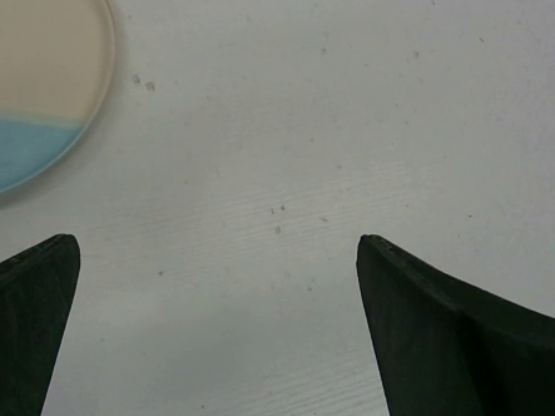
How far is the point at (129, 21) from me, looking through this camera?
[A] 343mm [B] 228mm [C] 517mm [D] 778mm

A

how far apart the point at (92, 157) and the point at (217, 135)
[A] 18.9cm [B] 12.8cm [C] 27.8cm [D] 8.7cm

D

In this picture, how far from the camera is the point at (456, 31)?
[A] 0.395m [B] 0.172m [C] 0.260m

A

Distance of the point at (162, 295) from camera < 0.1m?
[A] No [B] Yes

A

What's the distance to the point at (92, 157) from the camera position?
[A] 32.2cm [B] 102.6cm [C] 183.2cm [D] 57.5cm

A

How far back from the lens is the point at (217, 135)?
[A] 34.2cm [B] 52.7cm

A

